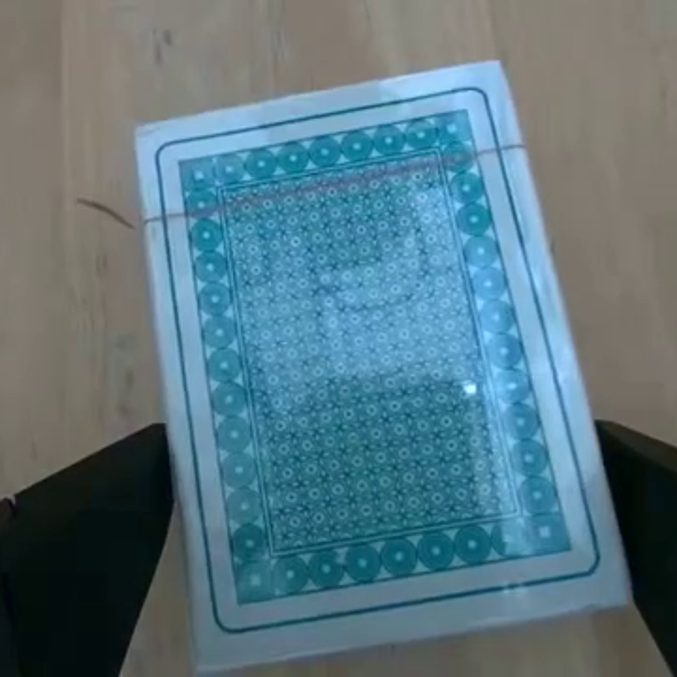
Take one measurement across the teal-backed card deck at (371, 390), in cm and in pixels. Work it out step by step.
Real size ~ 8.9 cm
Edge pixels: (320, 91), (414, 638)
Apparent size = sqrt((414 - 320)**2 + (638 - 91)**2) = 555 px
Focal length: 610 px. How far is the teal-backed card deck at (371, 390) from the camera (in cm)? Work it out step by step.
Depth = focal length * real size / apparent size = 610 * 8.9 / 555 = 9.8 cm
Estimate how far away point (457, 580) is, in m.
0.090
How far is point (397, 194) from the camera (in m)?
0.101
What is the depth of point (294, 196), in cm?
10.2
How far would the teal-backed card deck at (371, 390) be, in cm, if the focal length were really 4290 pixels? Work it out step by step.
Depth = focal length * real size / apparent size = 4290 * 8.9 / 555 = 68.8 cm
